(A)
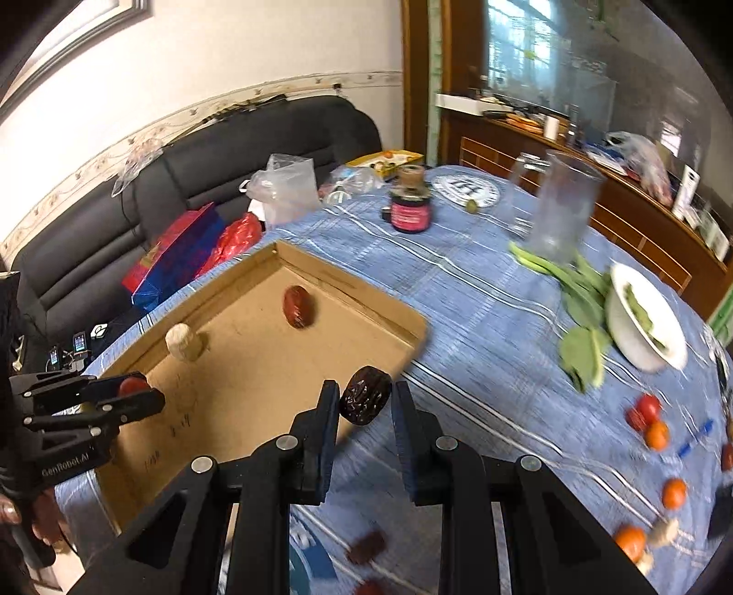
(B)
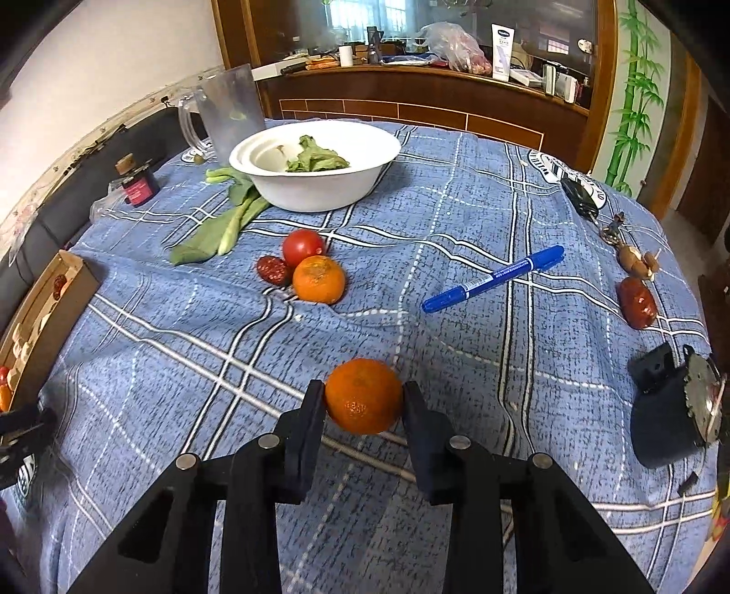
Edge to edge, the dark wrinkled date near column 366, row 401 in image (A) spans 1.9 centimetres.
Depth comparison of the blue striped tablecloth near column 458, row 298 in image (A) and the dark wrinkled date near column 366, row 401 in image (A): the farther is the blue striped tablecloth.
